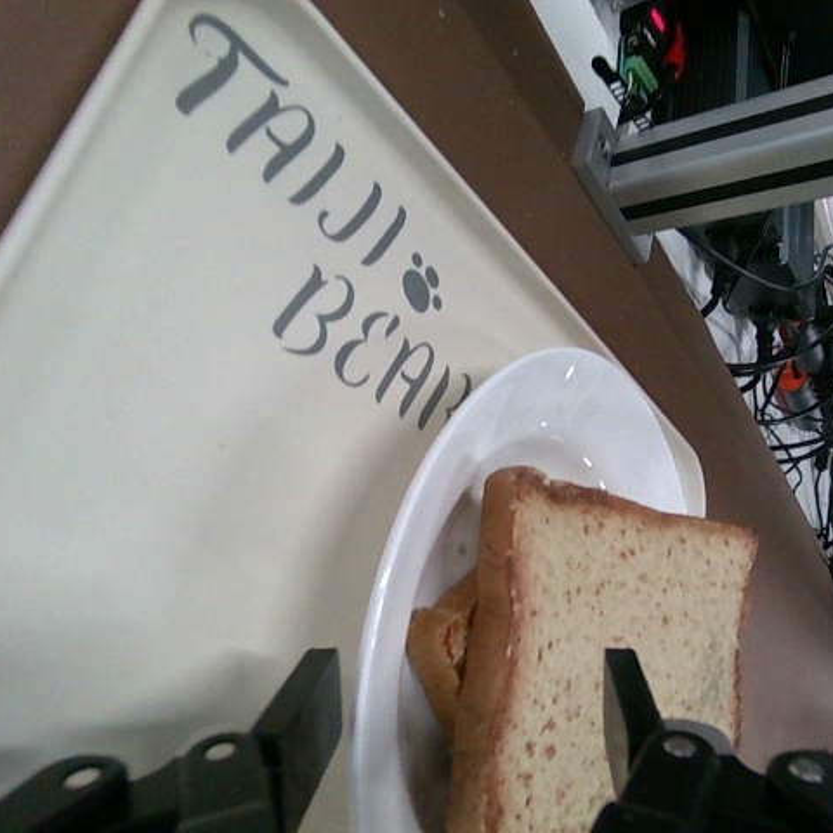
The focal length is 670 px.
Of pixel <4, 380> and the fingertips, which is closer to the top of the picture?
Pixel <4, 380> is nearer the top of the picture than the fingertips.
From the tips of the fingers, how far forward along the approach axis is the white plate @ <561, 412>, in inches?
4.0 in forward.
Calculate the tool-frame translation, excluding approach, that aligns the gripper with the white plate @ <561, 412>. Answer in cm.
Shift 2.8 cm to the right and 5.8 cm up.
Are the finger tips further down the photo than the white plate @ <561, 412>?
Yes.
